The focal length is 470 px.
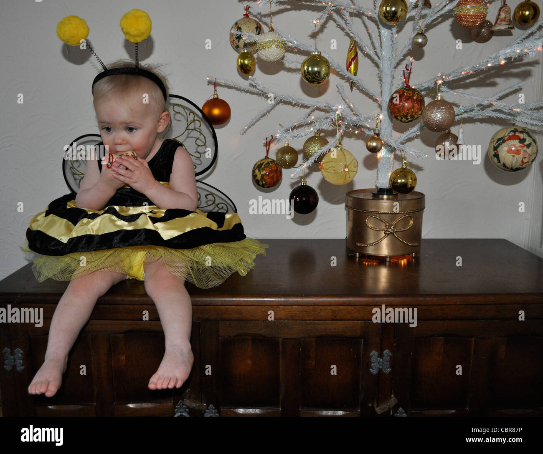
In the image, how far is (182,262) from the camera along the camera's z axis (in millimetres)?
1096

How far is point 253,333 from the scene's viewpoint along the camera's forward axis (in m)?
1.07

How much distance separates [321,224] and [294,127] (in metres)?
0.33

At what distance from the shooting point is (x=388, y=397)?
109cm

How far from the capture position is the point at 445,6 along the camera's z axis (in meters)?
1.33

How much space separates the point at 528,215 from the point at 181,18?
127 centimetres

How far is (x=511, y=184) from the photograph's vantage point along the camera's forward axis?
59.7 inches

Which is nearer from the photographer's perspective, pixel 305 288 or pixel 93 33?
pixel 305 288

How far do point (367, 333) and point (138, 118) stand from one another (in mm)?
759

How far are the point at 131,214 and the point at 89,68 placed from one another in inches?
23.1

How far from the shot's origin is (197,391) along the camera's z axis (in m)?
1.09

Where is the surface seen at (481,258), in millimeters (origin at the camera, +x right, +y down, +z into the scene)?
(593, 88, 1318)

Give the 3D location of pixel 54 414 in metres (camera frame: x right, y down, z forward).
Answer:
(-0.51, 0.44, 1.11)

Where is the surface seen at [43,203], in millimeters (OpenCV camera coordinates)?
(-737, -75, 1510)

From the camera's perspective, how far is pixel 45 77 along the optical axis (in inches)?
56.7

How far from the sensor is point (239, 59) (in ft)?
4.37

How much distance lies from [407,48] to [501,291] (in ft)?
2.38

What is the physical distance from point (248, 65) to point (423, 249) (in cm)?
75

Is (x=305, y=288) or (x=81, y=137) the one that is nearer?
(x=305, y=288)

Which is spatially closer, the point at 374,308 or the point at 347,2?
the point at 374,308

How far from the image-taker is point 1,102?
145 cm
